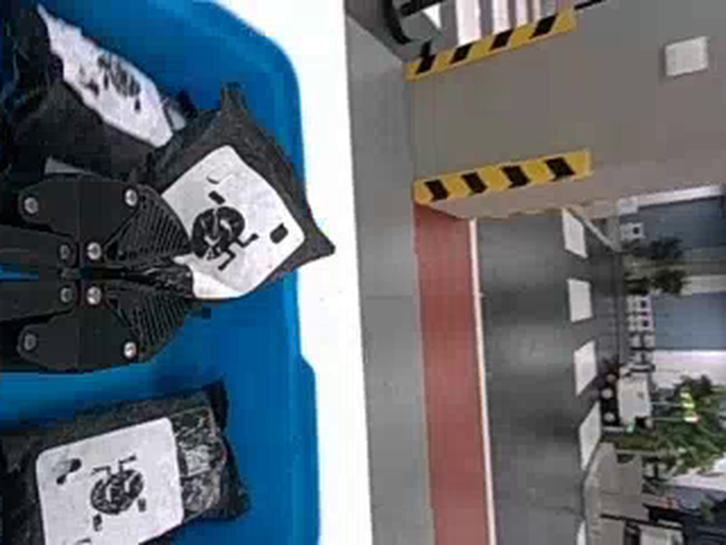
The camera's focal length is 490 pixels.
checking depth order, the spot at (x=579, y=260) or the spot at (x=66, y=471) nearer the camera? the spot at (x=66, y=471)
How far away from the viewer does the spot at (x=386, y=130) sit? ~7.5 ft
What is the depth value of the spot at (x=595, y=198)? ~8.5 ft
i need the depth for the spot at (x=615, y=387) ~26.5 ft
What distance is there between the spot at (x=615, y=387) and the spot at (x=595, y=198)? ~21.6 ft
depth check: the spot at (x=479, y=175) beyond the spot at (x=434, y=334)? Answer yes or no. no
